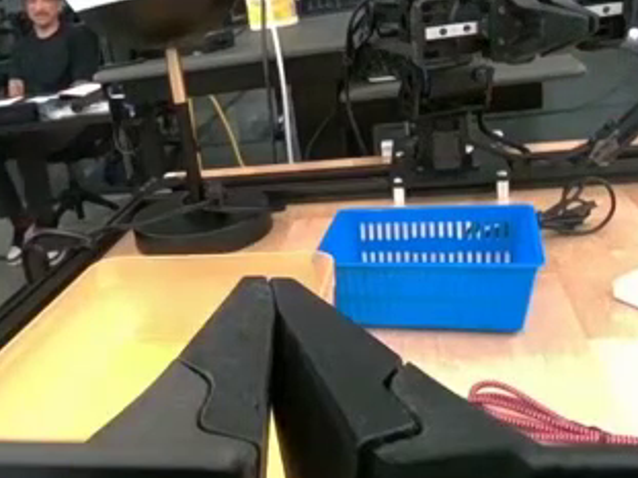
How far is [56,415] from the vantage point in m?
0.417

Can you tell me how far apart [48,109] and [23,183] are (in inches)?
22.91

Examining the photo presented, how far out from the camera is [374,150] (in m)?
1.108

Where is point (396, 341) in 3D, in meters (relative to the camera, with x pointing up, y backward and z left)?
(-0.071, -0.483, -0.051)

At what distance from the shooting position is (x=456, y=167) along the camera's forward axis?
754 mm

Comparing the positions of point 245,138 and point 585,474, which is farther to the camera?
point 245,138

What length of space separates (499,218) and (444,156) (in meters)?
0.214

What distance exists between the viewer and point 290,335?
0.086 metres

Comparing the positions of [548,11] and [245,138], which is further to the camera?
[245,138]

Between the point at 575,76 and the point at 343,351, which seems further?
the point at 575,76

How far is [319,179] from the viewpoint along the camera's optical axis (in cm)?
82.0

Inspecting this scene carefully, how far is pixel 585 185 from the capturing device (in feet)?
2.425

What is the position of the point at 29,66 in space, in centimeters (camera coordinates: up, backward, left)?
(65.8, -236.8, 110.6)

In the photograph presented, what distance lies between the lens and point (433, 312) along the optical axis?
485mm

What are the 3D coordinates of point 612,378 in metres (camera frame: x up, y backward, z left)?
(-0.081, -0.428, -0.169)

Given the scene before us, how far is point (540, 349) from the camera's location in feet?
1.522

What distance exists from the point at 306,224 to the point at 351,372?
640mm

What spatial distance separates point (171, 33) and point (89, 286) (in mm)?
279

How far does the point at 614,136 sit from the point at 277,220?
0.354m

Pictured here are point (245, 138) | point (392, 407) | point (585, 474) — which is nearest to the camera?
point (585, 474)

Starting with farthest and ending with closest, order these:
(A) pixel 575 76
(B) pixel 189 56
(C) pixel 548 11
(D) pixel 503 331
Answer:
(B) pixel 189 56 → (A) pixel 575 76 → (C) pixel 548 11 → (D) pixel 503 331

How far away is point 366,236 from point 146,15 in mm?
288

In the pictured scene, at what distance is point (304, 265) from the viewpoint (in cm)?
47.4
